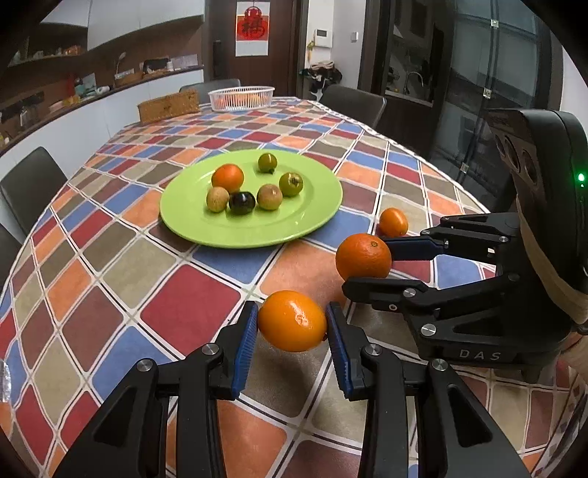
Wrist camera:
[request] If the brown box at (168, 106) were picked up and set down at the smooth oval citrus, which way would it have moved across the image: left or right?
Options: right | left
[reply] right
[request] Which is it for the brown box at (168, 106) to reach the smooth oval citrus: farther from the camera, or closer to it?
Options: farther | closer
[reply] closer
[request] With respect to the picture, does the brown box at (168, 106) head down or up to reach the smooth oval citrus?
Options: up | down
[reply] down
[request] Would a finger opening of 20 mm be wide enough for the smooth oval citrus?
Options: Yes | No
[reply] No
